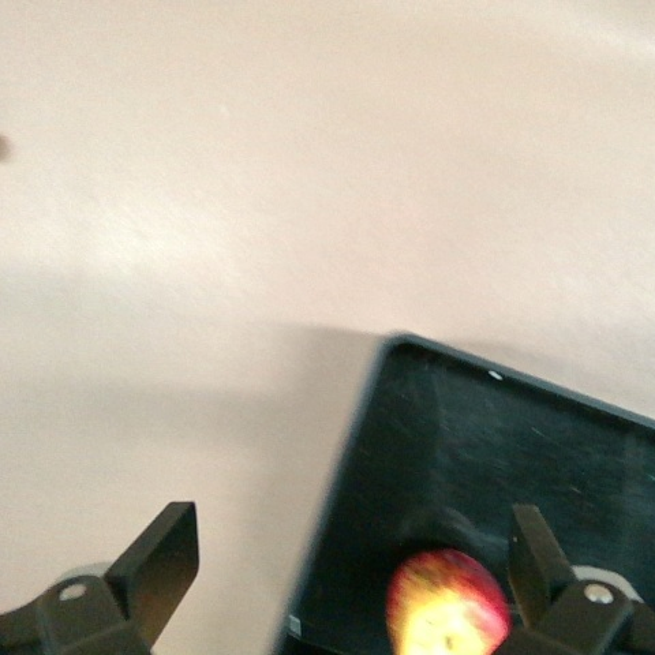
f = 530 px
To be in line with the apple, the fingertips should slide 4.4 centimeters to the right.
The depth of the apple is 29.5 centimeters.
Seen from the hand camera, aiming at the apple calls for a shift down.
